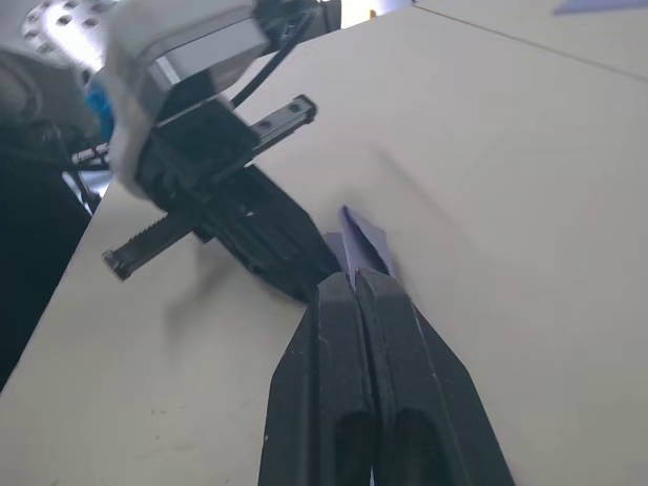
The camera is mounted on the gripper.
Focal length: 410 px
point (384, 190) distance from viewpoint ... 24.9 centimeters
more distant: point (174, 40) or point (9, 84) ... point (9, 84)
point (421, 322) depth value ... 7.2 centimeters
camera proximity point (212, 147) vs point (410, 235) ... point (212, 147)
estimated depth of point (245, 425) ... 15.5 centimeters
